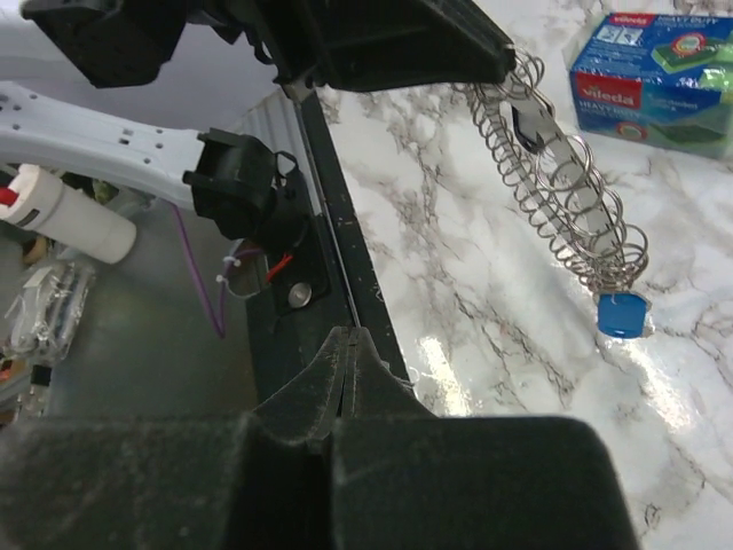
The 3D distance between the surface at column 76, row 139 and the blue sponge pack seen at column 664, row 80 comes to 18.6 in.
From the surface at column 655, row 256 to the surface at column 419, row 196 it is 8.8 in.
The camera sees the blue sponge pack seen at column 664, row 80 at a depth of 12.2 in.
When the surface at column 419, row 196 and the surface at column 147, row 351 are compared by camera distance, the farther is the surface at column 147, row 351.
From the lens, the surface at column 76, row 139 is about 15.5 in away.
